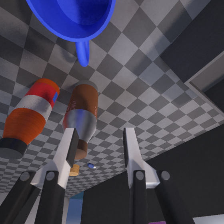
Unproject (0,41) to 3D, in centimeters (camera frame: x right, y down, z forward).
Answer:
(-16.7, -10.5, 17.8)

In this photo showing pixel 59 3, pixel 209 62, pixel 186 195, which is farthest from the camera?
pixel 186 195

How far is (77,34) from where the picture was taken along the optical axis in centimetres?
12.5

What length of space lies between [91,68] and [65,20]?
7.9 centimetres

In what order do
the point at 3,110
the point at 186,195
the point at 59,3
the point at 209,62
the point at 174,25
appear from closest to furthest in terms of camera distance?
1. the point at 209,62
2. the point at 59,3
3. the point at 174,25
4. the point at 3,110
5. the point at 186,195

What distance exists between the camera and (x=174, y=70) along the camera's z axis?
16.3cm

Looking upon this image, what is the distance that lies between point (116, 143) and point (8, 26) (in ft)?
1.174

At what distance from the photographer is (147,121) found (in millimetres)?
323

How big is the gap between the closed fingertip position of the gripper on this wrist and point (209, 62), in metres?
0.134

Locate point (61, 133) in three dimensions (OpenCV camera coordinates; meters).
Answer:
(-0.145, 0.063, 0.343)

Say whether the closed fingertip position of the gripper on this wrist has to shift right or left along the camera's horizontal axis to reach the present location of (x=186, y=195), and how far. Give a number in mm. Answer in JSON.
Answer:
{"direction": "right", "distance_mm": 294}

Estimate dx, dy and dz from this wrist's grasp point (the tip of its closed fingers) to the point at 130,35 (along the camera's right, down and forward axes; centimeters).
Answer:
(3.8, -13.3, 7.8)

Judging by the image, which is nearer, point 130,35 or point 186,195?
point 130,35

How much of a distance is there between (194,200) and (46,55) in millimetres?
623

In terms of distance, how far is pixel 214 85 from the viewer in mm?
246

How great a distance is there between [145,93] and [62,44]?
17.8 cm

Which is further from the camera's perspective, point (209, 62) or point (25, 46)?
point (25, 46)

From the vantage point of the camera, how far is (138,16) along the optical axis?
0.539ft

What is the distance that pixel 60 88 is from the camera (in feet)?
0.784

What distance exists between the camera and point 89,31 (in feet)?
0.438

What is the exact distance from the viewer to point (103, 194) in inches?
32.60

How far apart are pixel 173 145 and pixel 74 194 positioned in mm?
791

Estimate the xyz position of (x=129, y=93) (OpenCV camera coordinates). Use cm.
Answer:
(3.7, -3.9, 25.6)

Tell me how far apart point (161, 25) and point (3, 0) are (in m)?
0.208

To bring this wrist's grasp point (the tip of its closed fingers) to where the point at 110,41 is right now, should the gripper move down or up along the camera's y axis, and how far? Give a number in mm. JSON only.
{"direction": "up", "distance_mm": 127}

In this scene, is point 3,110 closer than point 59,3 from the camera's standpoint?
No

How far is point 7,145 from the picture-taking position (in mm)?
133
